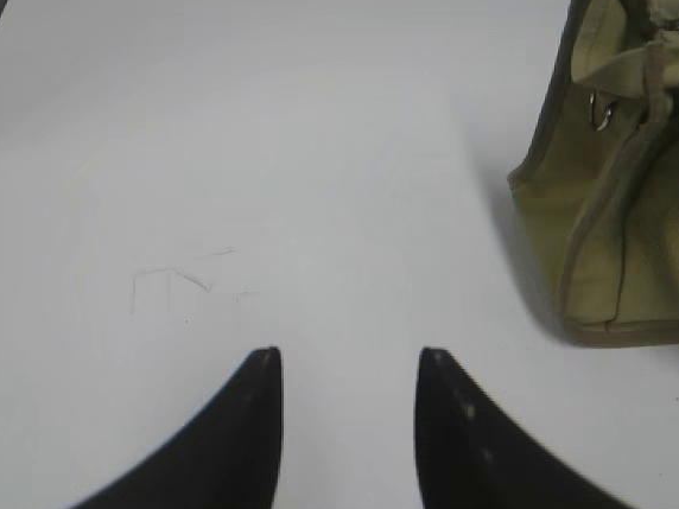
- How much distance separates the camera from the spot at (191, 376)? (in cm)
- 39.4 cm
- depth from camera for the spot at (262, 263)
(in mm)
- 454 mm
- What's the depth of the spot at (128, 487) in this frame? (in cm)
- 7.1 cm
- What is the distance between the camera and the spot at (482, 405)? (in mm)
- 95 mm
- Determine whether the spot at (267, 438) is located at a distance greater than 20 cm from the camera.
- No
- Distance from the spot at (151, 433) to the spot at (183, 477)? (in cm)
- 32.3 cm
